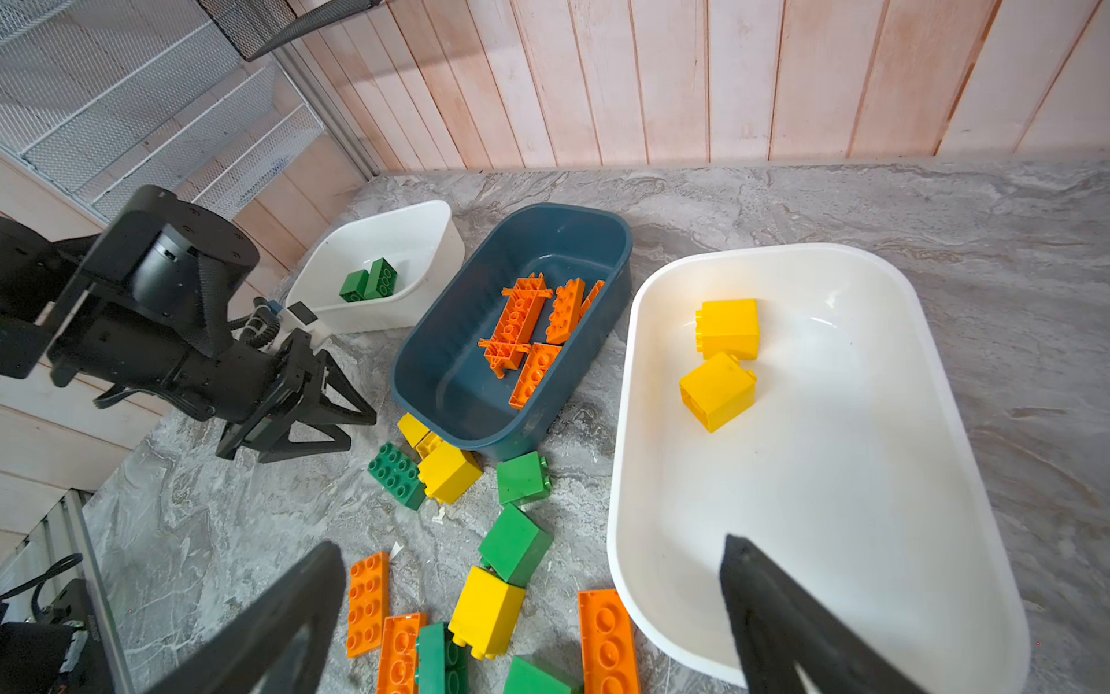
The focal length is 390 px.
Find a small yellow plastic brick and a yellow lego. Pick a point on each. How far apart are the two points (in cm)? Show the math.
Small yellow plastic brick: at (718, 386), depth ~ 27.3 cm
Yellow lego: at (487, 611), depth ~ 25.6 cm
Gap across the image ~ 21.1 cm
Depth gap = 27.3 - 25.6 = 1.7 cm
Distance = sqrt(gap across the image**2 + depth gap**2) = sqrt(21.1**2 + 1.7**2) = 21.2 cm
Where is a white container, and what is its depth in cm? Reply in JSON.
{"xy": [842, 473], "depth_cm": 24.5}
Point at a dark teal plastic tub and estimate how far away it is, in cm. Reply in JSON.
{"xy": [564, 242], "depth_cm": 43.5}
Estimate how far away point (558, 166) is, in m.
0.61
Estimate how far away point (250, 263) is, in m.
0.27
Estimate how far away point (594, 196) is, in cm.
50.0
